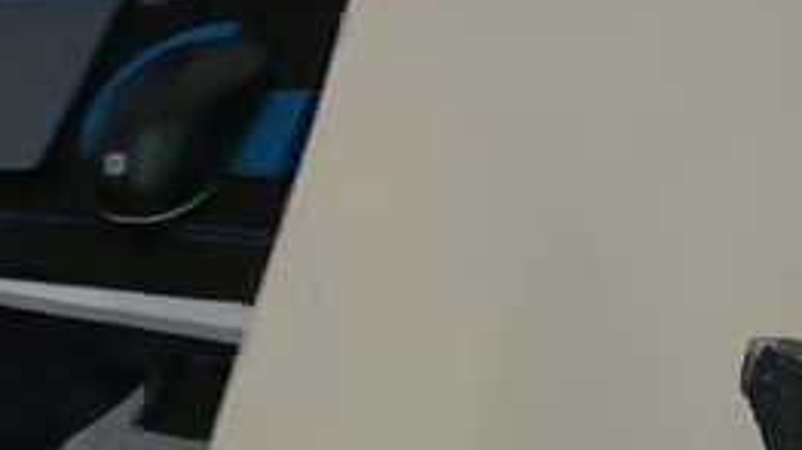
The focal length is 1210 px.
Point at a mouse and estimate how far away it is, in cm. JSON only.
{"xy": [185, 111], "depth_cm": 50.4}
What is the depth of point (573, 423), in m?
0.24
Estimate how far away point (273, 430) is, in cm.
26.0
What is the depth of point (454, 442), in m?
0.24
